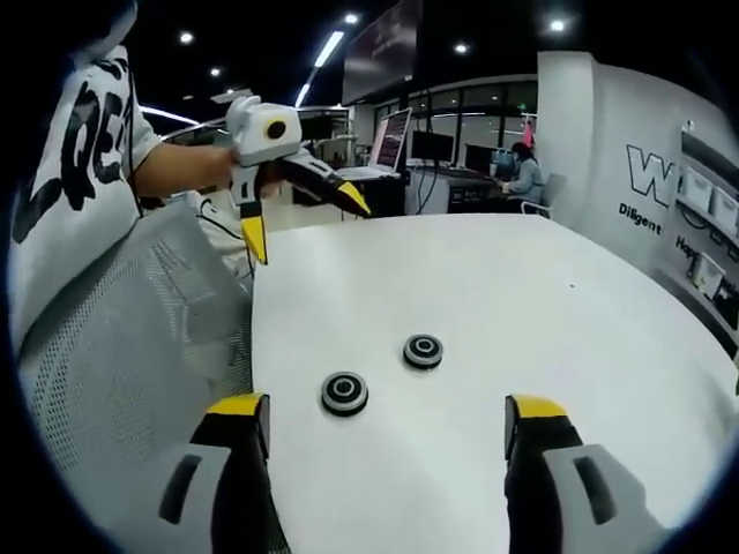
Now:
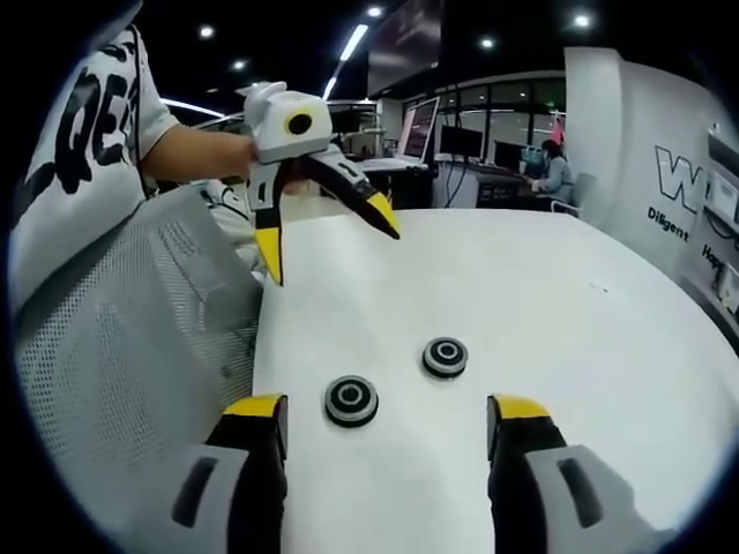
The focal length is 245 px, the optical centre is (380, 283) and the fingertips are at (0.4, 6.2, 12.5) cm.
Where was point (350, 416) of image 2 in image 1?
[344, 406]
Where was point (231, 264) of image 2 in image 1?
[219, 274]
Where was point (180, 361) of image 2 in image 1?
[179, 370]
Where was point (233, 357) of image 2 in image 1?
[226, 363]
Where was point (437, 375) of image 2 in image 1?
[416, 367]
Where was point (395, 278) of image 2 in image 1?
[373, 281]
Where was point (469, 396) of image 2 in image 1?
[448, 386]
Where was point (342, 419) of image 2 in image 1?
[337, 409]
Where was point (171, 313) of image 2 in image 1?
[166, 324]
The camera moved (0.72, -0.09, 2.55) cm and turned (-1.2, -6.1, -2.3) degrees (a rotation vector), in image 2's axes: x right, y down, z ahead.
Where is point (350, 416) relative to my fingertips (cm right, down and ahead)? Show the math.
In image 1: (344, 406)
Lens distortion: too large to triangulate
Depth by eye ~ 16.1 cm
Right of the camera ~ -2.2 cm
Down from the camera ~ 9.9 cm
Offset = (right, down, depth) - fingertips = (-2.2, 9.9, 16.1) - (0.4, 6.2, 12.5) = (-2.6, 3.7, 3.6) cm
Between the fingers? no
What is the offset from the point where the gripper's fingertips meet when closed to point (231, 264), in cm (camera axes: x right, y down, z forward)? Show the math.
In image 1: (219, 274)
Lens distortion: too large to triangulate
Depth by eye ~ 28.0 cm
Right of the camera ~ -19.7 cm
Down from the camera ~ -2.4 cm
Offset = (right, down, depth) - fingertips = (-19.7, -2.4, 28.0) - (0.4, 6.2, 12.5) = (-20.1, -8.6, 15.5) cm
Between the fingers? no
